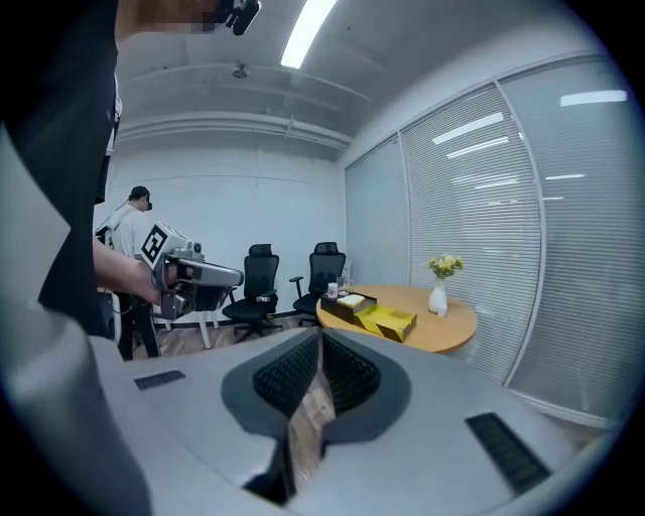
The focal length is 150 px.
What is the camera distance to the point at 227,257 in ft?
6.061

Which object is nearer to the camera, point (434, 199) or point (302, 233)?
point (434, 199)

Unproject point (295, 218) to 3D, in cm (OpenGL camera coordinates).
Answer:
(-40.7, 54.8, -221.1)

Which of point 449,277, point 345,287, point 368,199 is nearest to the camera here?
point 345,287

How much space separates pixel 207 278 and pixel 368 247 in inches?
75.81

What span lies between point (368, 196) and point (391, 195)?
0.396 meters

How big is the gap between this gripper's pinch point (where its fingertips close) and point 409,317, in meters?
0.735

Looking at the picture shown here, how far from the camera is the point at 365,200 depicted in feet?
6.357

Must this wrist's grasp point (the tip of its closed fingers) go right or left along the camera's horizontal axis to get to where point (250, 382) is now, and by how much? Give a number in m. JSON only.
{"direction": "left", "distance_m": 0.019}

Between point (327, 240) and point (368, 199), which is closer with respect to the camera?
point (368, 199)

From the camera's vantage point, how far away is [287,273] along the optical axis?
218.2cm

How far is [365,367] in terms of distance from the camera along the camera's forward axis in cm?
6.1

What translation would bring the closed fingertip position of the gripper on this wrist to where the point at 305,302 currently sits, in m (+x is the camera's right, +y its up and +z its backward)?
(-0.196, -0.517, -1.638)

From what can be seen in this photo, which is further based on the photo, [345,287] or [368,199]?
[368,199]

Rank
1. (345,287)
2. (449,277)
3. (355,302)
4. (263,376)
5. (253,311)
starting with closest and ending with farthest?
(263,376) < (355,302) < (345,287) < (449,277) < (253,311)

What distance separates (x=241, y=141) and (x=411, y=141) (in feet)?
7.593

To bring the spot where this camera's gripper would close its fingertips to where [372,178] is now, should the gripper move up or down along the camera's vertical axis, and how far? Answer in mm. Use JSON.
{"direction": "up", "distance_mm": 1034}

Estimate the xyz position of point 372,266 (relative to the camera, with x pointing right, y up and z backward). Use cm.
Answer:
(63.5, -15.1, -189.6)

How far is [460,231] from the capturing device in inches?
36.72

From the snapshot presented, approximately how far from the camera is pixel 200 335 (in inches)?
60.70

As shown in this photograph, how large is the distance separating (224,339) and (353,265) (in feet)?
6.664

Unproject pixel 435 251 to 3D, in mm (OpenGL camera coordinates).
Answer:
(975, 29, -1136)

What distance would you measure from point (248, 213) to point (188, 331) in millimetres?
1876

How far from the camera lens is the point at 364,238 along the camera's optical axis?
2.010m

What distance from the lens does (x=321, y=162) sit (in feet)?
7.808

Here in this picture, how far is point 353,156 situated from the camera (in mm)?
2065

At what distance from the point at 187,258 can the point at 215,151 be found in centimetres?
252.7
